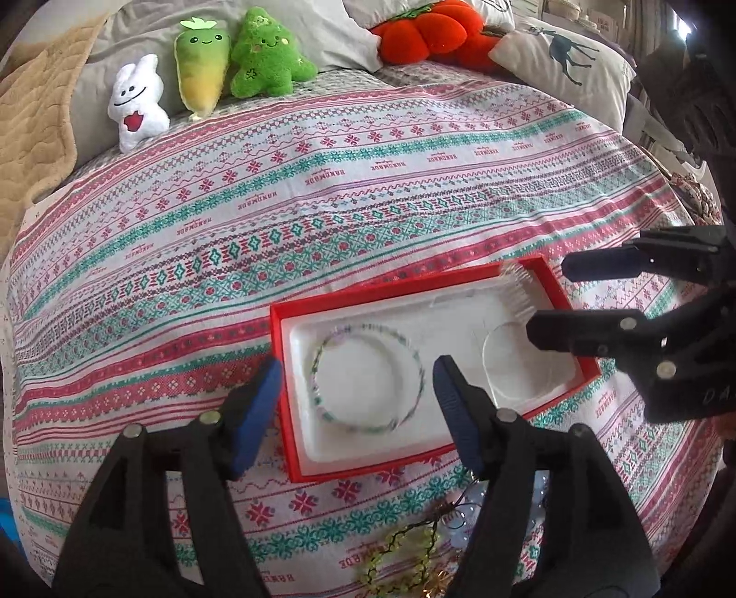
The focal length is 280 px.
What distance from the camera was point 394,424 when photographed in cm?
13.1

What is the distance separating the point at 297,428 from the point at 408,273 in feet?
0.441

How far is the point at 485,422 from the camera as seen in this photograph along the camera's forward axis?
0.072m

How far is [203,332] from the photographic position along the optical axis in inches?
7.01

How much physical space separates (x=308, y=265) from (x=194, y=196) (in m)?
0.167

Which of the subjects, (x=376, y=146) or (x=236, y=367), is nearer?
(x=236, y=367)

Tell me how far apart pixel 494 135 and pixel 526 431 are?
382 millimetres

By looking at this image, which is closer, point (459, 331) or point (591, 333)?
point (591, 333)

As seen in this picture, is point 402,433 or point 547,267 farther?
point 547,267

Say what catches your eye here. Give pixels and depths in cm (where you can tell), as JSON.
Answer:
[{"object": "deer-print pillow", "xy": [566, 60]}, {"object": "red heart", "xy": [133, 123]}, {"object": "green tree plush", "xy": [269, 55], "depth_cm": 34.5}, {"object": "green-and-yellow carrot plush", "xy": [200, 69]}]

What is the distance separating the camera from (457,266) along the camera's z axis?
0.704ft

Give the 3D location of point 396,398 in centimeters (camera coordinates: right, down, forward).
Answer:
(2.1, 5.6, 13.9)

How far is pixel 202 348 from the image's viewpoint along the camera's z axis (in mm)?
173

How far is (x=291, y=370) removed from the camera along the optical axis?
0.141 metres

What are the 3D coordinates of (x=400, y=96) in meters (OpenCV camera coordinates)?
(0.062, -0.271, 0.326)

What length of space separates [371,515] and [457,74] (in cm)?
77.2

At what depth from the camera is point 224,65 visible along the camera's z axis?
346 millimetres

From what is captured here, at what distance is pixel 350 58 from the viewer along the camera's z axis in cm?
49.7
